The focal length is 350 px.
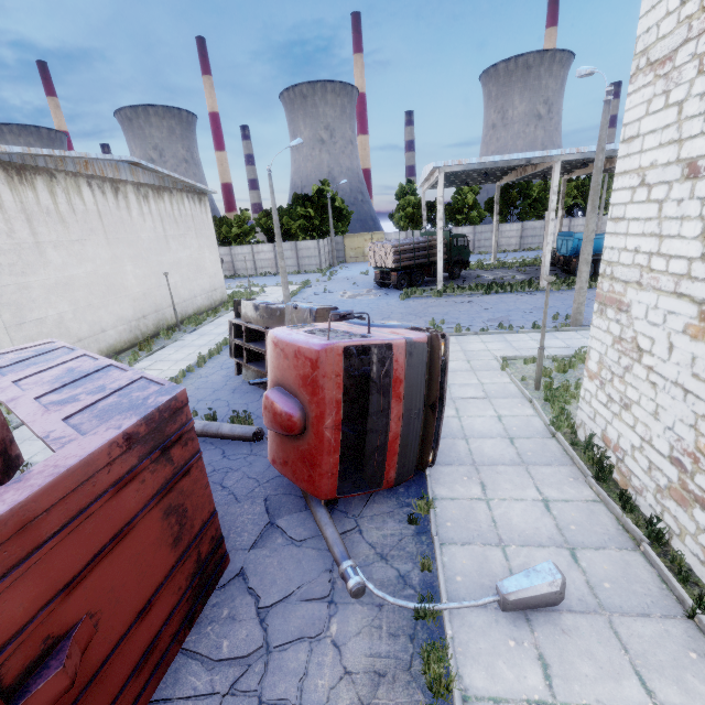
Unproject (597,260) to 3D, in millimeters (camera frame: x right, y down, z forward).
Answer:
(18154, -6813, 26109)

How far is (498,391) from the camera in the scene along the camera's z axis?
414 inches

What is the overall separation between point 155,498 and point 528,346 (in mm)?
13524

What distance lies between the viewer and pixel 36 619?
9.38ft

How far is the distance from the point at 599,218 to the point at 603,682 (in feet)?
174

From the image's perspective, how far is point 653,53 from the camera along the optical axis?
5402 millimetres

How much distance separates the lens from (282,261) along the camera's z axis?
24609 mm

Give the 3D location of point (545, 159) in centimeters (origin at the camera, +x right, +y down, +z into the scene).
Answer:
(1172, -1172, 2138)

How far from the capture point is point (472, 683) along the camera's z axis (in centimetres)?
399

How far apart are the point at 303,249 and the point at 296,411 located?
129ft

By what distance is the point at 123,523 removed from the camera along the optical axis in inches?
146

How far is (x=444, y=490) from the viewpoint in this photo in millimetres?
6852

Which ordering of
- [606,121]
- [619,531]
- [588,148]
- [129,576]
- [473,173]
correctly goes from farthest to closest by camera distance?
[473,173] → [588,148] → [606,121] → [619,531] → [129,576]

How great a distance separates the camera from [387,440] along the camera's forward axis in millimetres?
6328

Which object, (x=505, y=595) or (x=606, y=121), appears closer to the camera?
(x=505, y=595)

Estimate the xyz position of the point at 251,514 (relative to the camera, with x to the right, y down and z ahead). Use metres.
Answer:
(-1.86, 3.00, 6.52)

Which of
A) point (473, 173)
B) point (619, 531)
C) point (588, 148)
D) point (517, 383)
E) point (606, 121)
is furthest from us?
point (473, 173)

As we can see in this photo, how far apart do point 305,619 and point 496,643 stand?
2434 mm

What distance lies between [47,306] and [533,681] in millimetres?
17630

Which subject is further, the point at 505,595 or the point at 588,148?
the point at 588,148

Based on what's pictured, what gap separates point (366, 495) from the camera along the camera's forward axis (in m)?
6.82

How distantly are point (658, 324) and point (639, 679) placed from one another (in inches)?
183
